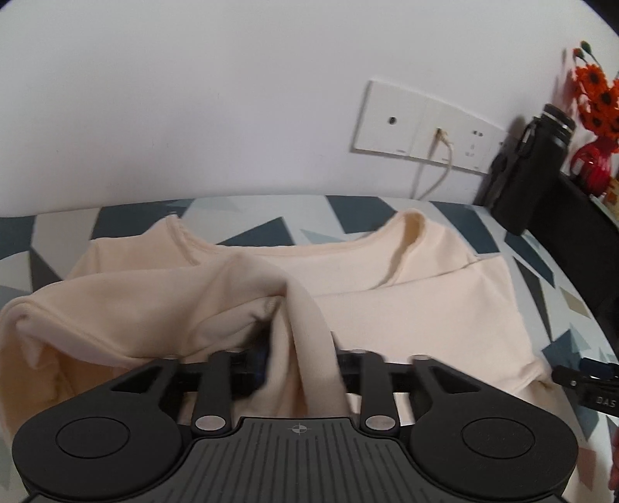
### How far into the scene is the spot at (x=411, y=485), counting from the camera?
4.0 centimeters

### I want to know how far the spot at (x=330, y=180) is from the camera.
33.6 centimeters

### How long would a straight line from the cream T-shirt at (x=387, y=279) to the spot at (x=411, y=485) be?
22.2 centimeters

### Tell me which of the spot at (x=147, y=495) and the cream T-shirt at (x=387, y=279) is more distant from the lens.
The cream T-shirt at (x=387, y=279)

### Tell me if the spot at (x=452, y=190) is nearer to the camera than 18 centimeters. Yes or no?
No

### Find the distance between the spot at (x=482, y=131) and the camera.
34.3 centimeters

